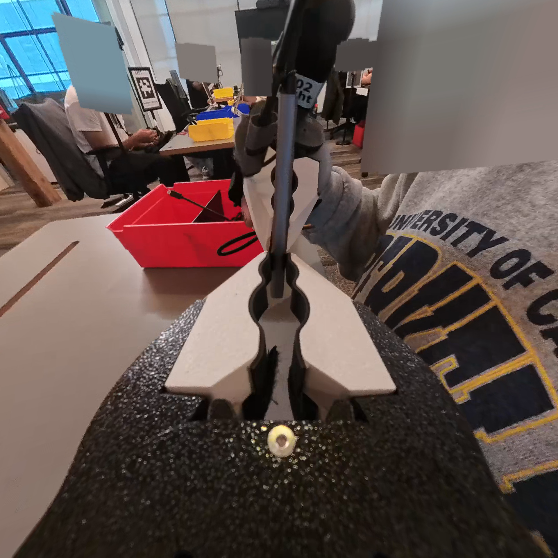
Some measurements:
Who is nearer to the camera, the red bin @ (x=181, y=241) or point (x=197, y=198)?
the red bin @ (x=181, y=241)
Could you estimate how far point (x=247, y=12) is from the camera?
401.9 cm
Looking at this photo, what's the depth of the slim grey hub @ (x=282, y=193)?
12.5 cm
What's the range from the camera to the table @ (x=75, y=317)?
39.6 cm
